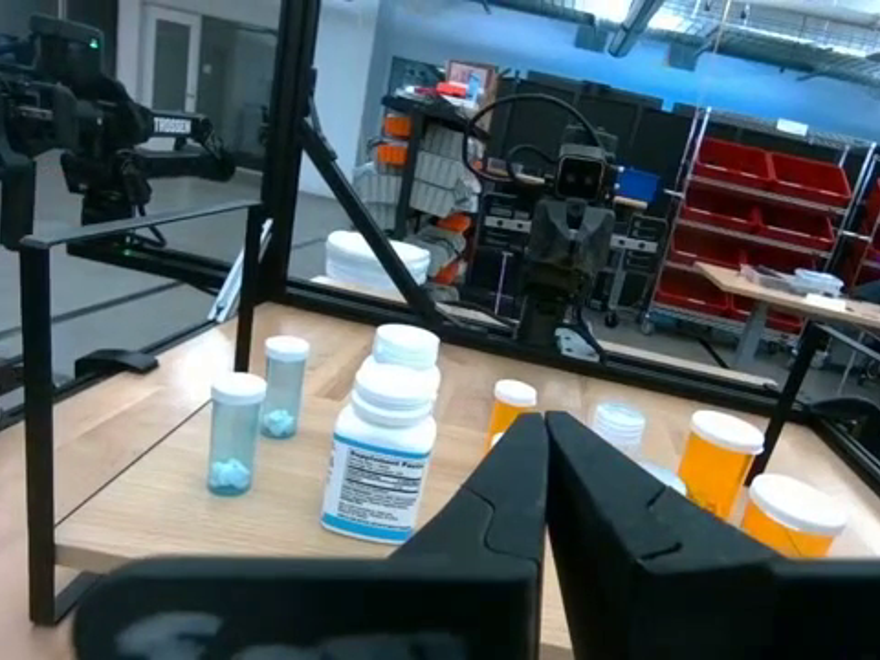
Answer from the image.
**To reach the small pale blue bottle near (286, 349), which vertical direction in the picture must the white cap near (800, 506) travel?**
up

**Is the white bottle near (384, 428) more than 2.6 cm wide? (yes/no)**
Yes.

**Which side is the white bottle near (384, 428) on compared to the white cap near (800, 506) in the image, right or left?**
left

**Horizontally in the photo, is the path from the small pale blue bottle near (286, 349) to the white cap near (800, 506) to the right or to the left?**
right

